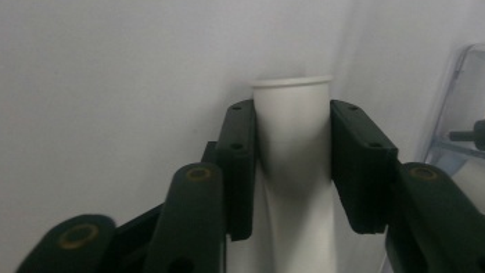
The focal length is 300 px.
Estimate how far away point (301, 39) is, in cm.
11.1
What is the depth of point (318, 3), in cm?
11.0
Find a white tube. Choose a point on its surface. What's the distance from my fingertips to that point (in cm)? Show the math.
Where the fingertips would meet: at (282, 129), depth ≈ 11.2 cm
White tube: at (293, 103), depth ≈ 8.3 cm
Ahead = object depth − fingertip depth = 8.3 − 11.2 = -2.9 cm
Right of the fingertips ≈ 0.0 cm
Down from the fingertips ≈ -0.9 cm
Total distance = √(ahead² + right² + down²) = √((-2.9)² + 0.0² + (-0.9)²) = 3.0 cm
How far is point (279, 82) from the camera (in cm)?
8.3
